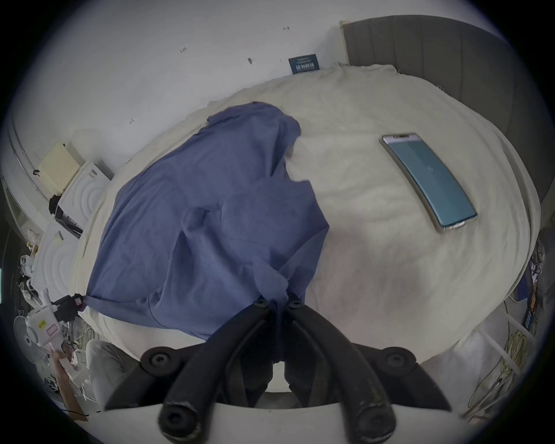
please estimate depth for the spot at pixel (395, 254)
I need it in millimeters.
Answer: The camera is 120 mm from the spot at pixel (395, 254).
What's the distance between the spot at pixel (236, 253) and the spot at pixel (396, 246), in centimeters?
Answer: That's roughly 15 cm.
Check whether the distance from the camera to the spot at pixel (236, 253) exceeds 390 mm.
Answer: No.
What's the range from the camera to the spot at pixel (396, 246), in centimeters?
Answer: Roughly 12 cm.
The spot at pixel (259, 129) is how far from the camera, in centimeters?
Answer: I'd say 27 cm.
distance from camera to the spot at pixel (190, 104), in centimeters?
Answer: 80 cm or so.
